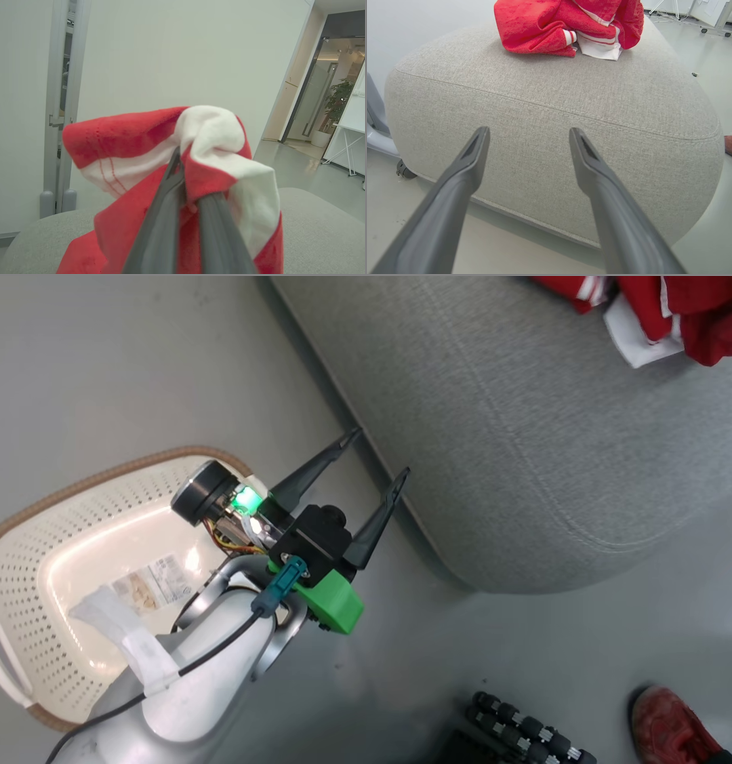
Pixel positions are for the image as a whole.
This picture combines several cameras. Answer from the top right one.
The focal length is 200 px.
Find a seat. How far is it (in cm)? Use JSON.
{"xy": [547, 96], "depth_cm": 25.8}
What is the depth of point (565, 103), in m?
0.252
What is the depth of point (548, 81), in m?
0.270
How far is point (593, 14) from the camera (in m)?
0.280
